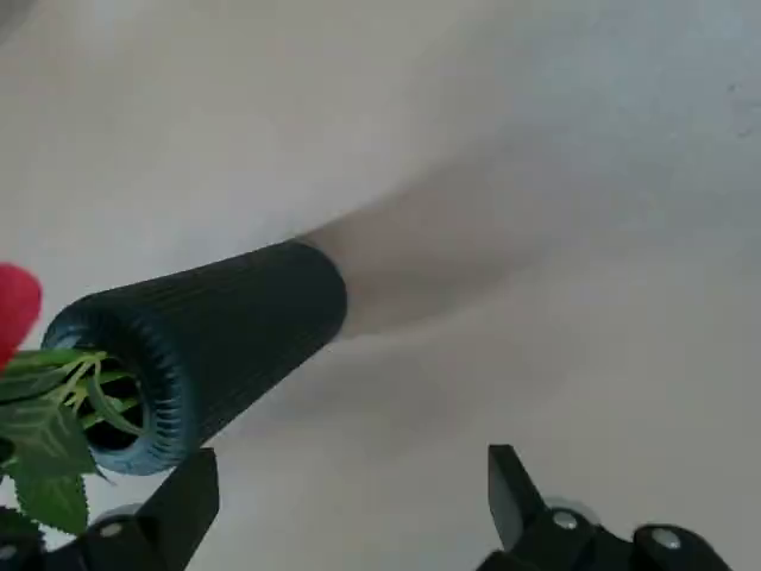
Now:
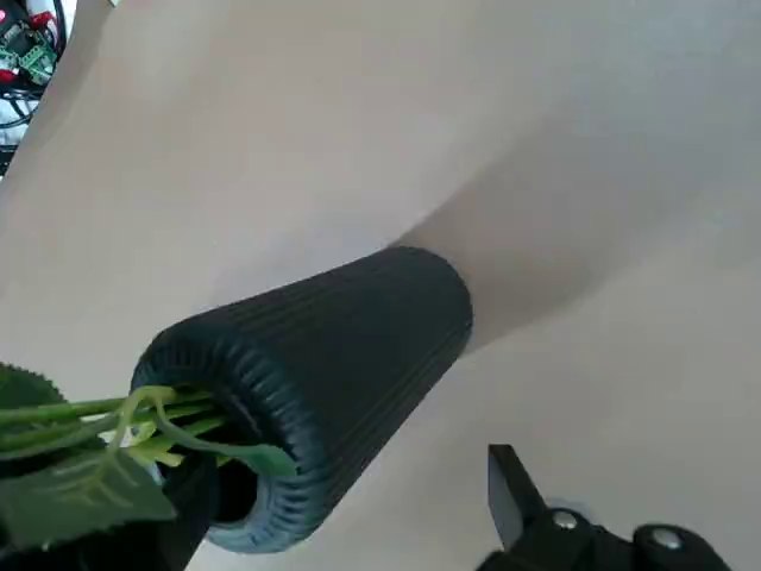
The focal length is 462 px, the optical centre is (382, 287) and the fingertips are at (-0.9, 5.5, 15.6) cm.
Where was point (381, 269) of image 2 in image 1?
[269, 264]
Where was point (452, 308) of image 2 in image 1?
[328, 305]
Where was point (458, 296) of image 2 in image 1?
[335, 295]
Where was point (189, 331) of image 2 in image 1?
[101, 303]
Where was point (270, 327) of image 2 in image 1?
[165, 307]
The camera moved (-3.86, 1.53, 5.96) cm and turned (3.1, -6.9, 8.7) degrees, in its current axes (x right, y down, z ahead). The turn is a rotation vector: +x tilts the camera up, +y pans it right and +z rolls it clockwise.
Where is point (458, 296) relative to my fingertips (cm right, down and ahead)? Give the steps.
Match in image 1: (335, 295)
Lens distortion: small
Corrected for the turn = (335, 295) rotated by (-3.1, 6.9, -8.7) degrees = (394, 323)
Disparity in x = 394 - 458 = -64 px
Pixels from centre = 394 - 382 = 12 px
Depth = (focal length * move right - pixels from centre * move ahead) / disparity = (462 * (-3.86) - 12 * 5.96) / (-64) = (-1783.32 - 71.52) / (-64) = -1854.84 / (-64) = 29.0 cm
Right of the camera = (x - centre x) * depth / focal length = (458 - 382) * 29.0 / 462 = 4.8 cm
Down from the camera = (y - centre y) * depth / focal length = (296 - 287) * 29.0 / 462 = 0.6 cm
From the fingertips = (right, down, depth) - fingertips = (4.8, 0.6, 29.0) - (-0.9, 5.5, 15.6) = (5.7, -4.9, 13.4) cm
Between the fingers? no
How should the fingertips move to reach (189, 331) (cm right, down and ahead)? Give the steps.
Match in image 1: (101, 303)
Lens distortion: too large to triangulate
Depth by eye ≈ 16.2 cm
Right of the camera = (x - centre x) * depth / focal length = (189 - 382) * 16.2 / 462 = -6.8 cm
Down from the camera = (y - centre y) * depth / focal length = (331 - 287) * 16.2 / 462 = 1.5 cm
From the fingertips = (right, down, depth) - fingertips = (-6.8, 1.5, 16.2) - (-0.9, 5.5, 15.6) = (-5.9, -4.0, 0.6) cm
Between the fingers? no
